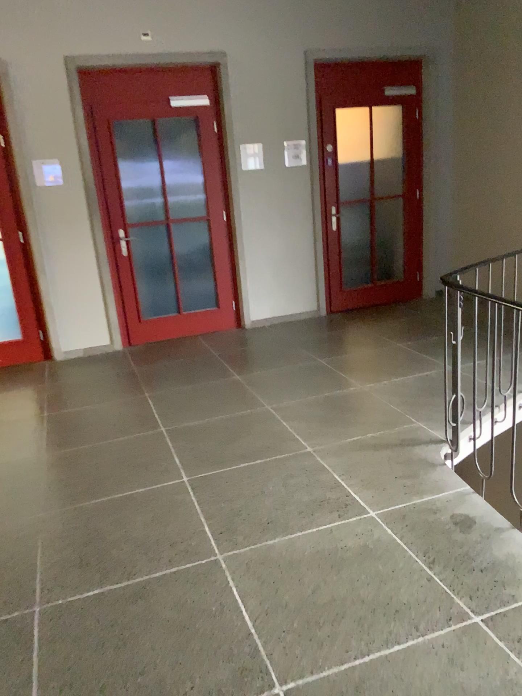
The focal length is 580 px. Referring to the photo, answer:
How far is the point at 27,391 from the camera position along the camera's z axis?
4348 mm

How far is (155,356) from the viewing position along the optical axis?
4961 mm

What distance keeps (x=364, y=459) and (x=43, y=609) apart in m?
1.61

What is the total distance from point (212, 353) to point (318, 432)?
5.94 feet

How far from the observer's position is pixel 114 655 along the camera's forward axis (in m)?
1.85

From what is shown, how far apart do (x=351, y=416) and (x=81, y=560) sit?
1.76 m

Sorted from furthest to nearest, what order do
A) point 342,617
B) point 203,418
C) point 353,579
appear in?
1. point 203,418
2. point 353,579
3. point 342,617

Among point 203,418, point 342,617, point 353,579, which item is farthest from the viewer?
point 203,418

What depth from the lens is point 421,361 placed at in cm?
433

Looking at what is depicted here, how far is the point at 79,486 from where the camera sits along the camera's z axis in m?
2.91

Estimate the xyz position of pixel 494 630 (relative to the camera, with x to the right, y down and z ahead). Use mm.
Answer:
(740, 914, 1821)

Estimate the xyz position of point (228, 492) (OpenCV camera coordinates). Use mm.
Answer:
(-150, 725, 2762)

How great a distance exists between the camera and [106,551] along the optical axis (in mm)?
2373

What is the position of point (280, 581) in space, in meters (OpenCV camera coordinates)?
(0.07, 0.88, 2.12)

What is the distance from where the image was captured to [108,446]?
3344 millimetres

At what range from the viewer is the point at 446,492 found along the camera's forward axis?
2600 millimetres

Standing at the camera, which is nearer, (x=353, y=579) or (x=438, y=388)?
(x=353, y=579)

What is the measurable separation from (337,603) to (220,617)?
404 mm

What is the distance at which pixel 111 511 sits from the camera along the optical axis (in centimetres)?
267

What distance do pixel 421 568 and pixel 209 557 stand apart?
811mm

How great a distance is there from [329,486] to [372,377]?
147 cm

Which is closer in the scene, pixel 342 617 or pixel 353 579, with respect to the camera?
pixel 342 617
